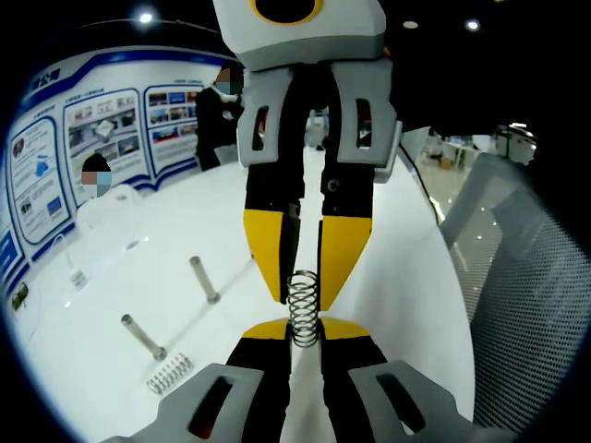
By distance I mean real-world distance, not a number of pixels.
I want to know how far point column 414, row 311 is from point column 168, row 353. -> 244 millimetres.
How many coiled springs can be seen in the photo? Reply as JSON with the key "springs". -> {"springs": 2}
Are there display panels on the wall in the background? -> Yes, there are.
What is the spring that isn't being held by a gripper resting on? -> It is resting on the white table.
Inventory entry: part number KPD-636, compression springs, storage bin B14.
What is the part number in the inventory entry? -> KPD-636
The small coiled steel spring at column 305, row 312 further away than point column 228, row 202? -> No.
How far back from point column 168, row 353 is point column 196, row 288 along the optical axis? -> 86 millimetres.
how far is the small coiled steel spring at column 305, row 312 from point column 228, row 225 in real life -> 305 millimetres.
